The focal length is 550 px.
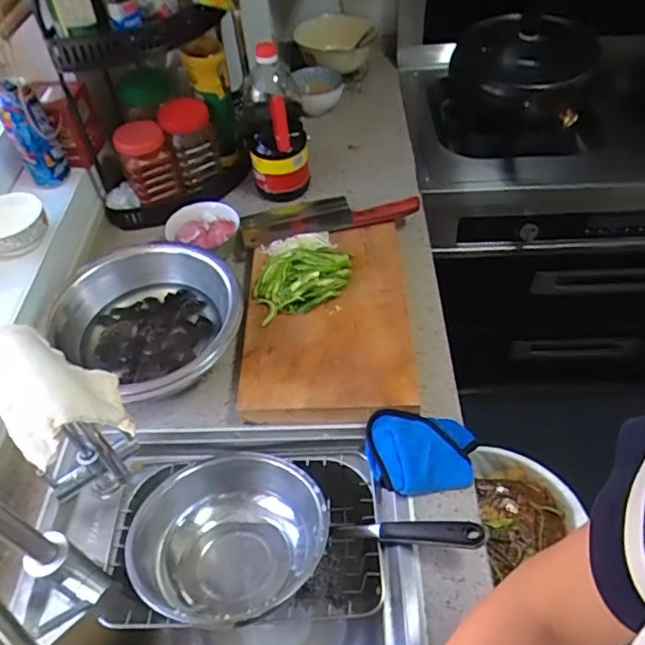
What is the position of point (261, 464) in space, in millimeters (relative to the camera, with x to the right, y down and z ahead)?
(-79, 185, 719)

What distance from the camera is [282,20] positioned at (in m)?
1.230

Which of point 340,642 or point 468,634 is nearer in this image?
point 468,634

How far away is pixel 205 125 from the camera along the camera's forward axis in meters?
0.953

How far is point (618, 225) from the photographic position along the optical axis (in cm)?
115.1

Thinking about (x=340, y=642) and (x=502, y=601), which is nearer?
(x=502, y=601)

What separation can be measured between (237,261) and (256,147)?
0.675 feet

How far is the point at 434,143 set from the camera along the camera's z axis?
45.46 inches

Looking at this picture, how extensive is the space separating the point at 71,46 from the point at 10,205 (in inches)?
9.55

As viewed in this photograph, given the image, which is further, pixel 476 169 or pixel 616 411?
pixel 616 411

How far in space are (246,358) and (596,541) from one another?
540 mm

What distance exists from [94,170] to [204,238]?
0.228 m

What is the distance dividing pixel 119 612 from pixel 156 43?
2.613 ft

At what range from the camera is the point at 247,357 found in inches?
31.11

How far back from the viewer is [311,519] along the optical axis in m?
0.679

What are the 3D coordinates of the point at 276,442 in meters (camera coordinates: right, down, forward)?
(-0.061, 0.161, 0.741)

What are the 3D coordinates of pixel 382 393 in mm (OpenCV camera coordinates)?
(79, 93, 729)

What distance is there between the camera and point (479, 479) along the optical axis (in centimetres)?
77.2

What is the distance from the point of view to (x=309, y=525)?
67.8 centimetres

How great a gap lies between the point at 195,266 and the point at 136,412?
0.237 m

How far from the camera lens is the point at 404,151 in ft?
3.716

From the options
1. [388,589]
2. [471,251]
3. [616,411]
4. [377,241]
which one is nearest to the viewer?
[388,589]

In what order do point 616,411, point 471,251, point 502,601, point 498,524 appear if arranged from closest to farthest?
point 502,601 → point 498,524 → point 471,251 → point 616,411
